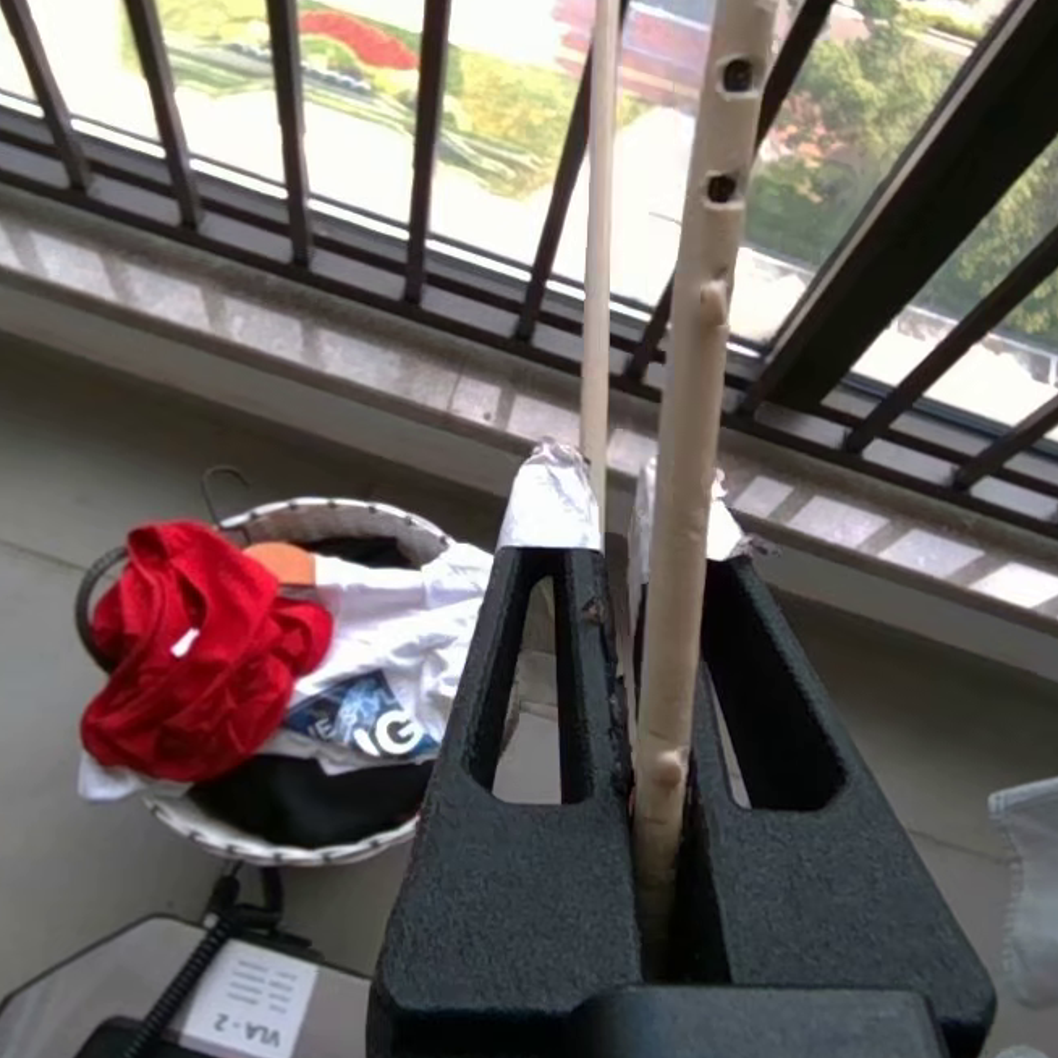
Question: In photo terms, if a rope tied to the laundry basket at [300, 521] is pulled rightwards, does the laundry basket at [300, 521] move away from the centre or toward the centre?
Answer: toward the centre

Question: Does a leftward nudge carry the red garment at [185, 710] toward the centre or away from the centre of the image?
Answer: away from the centre

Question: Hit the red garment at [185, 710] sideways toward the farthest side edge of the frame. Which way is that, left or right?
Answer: right

